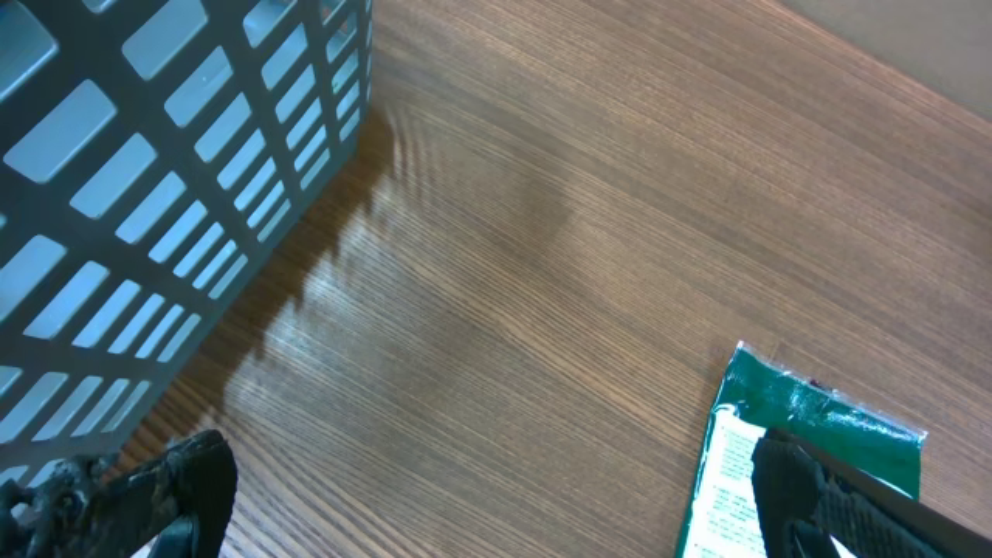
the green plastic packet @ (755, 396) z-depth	31.4 centimetres.
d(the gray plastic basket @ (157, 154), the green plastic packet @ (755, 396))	33.0 centimetres.
